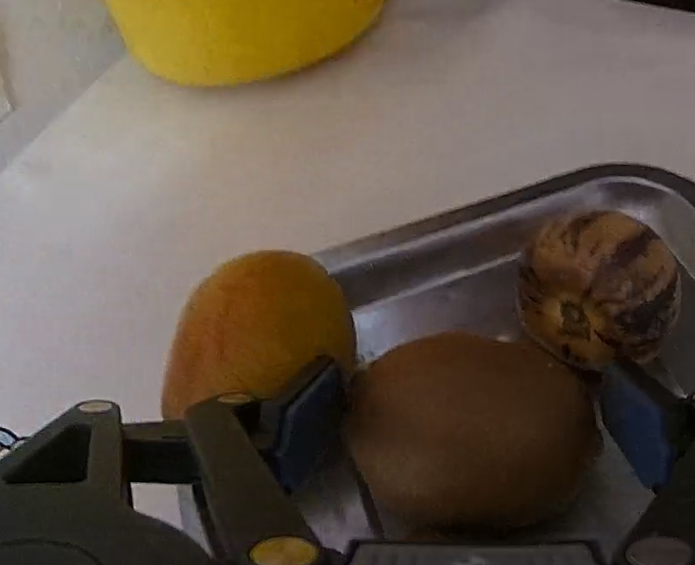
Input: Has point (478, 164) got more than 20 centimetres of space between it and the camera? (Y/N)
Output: Y.
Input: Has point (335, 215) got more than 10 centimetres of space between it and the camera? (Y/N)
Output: Y.
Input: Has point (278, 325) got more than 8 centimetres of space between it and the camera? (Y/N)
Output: Y.
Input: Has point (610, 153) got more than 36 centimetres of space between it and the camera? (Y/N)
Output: N.
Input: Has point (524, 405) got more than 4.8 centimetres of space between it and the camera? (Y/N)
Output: Y.
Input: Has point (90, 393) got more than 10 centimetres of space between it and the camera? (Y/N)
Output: Y.
